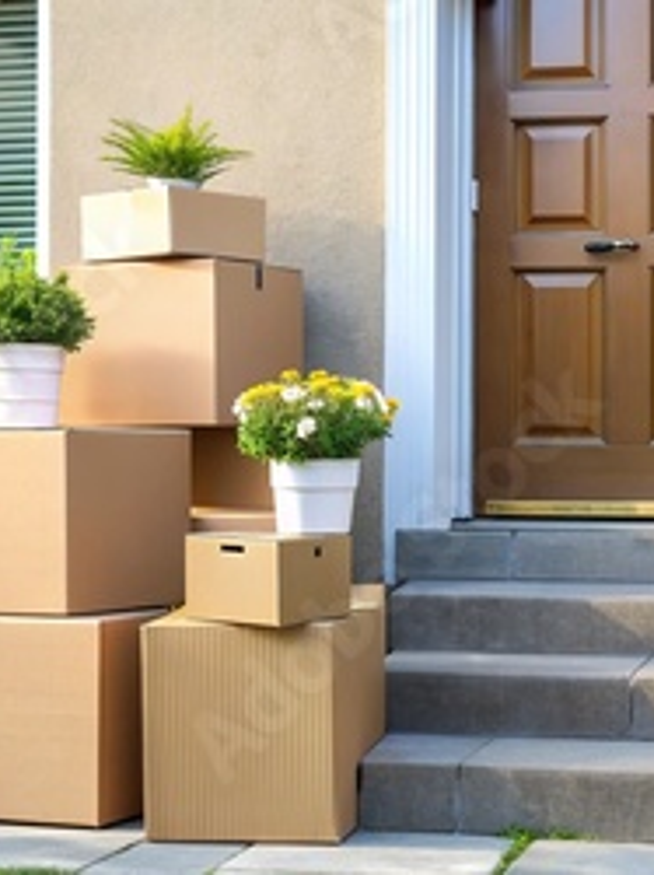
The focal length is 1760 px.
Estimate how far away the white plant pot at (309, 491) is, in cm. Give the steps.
Opposite edges: (269, 482), (358, 482)
Physical size ≈ 22.7 cm
Apparent size = 358 − 269 = 89 px
Depth = focal length × physical size ÷ apparent size = 1760 × 22.7 ÷ 89 = 448.9 cm
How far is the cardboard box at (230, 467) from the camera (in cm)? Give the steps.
Opposite edges: (231, 426), (231, 509)
Physical size ≈ 23.8 cm
Apparent size = 509 − 426 = 83 px
Depth = focal length × physical size ÷ apparent size = 1760 × 23.8 ÷ 83 = 504.7 cm
